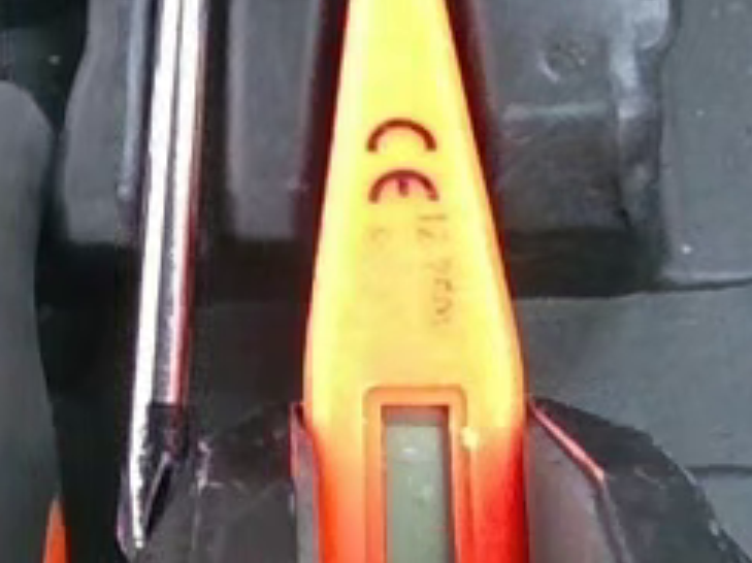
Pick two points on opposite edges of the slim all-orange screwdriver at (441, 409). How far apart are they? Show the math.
Physical span ≈ 1.6 cm
Edge pixels: (304, 413), (524, 407)
Apparent span = √((524 − 304)² + (413 − 407)²) = 220 px
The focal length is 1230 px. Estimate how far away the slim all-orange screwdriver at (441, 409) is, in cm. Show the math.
Depth = focal length × physical span ÷ apparent span = 1230 × 1.6 ÷ 220 = 8.9 cm
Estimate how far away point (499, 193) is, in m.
0.101
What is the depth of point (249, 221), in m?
0.103
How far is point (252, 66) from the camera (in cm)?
10.6
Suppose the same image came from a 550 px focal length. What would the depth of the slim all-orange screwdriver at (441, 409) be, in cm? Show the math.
Depth = focal length × physical span ÷ apparent span = 550 × 1.6 ÷ 220 = 4.0 cm
